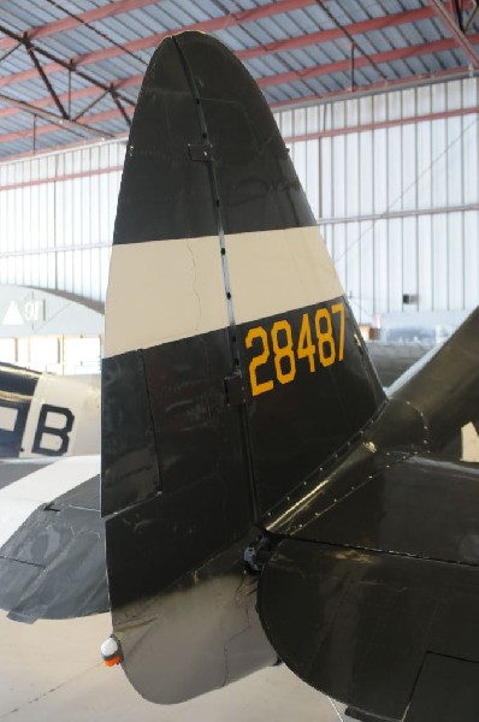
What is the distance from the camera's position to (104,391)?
1719 millimetres

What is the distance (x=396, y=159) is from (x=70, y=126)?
7.73 metres

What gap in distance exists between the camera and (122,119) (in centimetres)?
1784

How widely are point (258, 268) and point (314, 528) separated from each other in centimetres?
82

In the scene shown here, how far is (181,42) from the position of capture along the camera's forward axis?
6.50 feet

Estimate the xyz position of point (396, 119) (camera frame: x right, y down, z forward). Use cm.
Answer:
(351, -539, 1573)

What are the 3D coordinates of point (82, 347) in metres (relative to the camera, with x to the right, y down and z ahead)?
(-4.26, -0.37, 19.06)

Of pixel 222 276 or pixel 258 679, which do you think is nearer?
pixel 222 276

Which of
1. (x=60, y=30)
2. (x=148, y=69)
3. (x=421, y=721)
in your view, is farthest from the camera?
(x=60, y=30)

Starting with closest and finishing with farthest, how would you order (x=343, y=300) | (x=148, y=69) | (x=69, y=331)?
(x=148, y=69) < (x=343, y=300) < (x=69, y=331)

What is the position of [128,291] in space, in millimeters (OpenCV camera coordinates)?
(-279, -173, 1763)

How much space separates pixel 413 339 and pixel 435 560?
12488 millimetres

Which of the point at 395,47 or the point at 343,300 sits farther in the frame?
the point at 395,47

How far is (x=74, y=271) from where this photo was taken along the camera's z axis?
67.3 feet

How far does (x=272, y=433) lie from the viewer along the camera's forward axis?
219cm

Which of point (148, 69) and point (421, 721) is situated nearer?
point (421, 721)

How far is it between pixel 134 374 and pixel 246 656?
0.89 m

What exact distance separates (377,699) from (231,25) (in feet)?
42.1

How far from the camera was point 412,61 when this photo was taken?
1413cm

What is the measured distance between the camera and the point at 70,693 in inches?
130

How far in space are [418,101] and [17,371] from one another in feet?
42.4

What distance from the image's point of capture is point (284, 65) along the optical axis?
14641 millimetres

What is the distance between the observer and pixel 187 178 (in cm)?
198
